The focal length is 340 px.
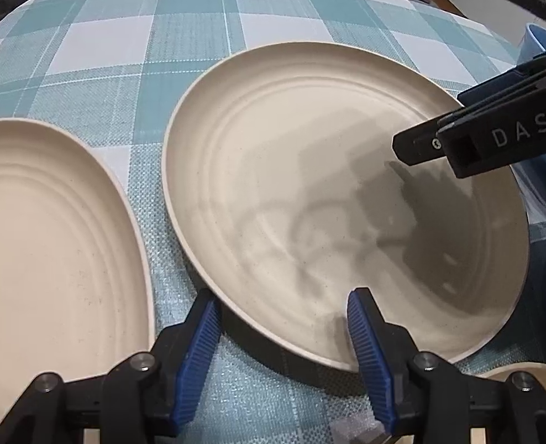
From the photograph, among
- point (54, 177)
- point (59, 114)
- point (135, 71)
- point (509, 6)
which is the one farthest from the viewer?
point (509, 6)

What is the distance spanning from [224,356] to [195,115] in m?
0.111

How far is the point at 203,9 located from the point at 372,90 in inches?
6.57

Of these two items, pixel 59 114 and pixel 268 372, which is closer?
pixel 268 372

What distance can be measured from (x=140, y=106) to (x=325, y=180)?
0.116m

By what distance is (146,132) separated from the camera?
173 millimetres

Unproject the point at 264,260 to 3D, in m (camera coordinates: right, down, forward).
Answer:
(-0.004, 0.017, 0.145)

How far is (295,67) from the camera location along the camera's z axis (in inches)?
7.63

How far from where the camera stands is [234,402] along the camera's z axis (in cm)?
11.8

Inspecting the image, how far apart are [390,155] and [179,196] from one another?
0.122 metres

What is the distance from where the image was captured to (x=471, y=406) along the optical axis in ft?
0.207

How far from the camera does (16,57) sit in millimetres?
192

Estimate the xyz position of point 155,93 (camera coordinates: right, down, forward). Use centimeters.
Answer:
(-7.3, -7.8, 18.9)

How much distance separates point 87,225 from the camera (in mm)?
136

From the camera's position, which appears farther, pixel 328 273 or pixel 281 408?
pixel 328 273

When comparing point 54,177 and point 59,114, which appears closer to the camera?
point 54,177

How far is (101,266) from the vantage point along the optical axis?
0.432 ft

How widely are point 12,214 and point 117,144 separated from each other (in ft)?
0.227

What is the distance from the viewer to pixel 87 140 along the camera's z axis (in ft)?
0.538

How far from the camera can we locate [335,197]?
0.551 ft

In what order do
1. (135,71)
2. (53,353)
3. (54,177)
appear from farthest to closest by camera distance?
1. (135,71)
2. (54,177)
3. (53,353)

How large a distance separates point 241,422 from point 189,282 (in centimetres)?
6.1

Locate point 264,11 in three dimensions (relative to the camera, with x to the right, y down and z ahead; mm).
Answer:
(-9, -187, 261)
